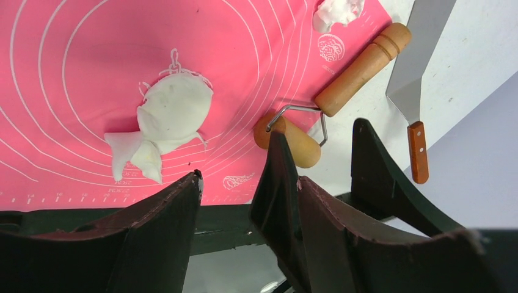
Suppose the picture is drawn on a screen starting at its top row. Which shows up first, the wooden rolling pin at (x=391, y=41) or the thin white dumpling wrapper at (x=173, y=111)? the wooden rolling pin
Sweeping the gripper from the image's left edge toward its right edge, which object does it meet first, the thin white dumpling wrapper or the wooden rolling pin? the thin white dumpling wrapper
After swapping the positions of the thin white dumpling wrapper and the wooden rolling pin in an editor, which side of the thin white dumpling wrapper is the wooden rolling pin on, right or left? left
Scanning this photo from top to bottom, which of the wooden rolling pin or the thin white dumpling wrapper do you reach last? the thin white dumpling wrapper
